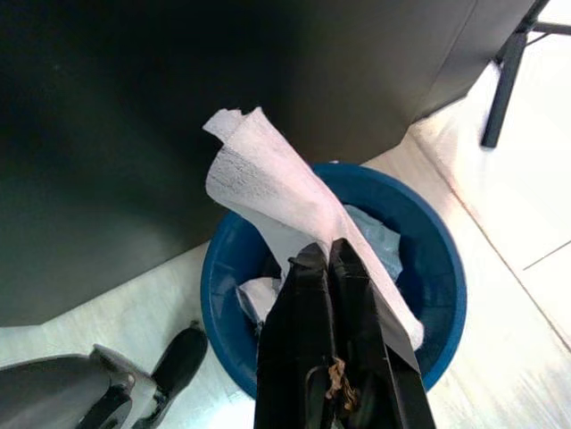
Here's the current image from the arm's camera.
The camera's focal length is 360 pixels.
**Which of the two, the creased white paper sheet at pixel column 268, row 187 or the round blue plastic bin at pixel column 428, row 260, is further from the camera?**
The round blue plastic bin.

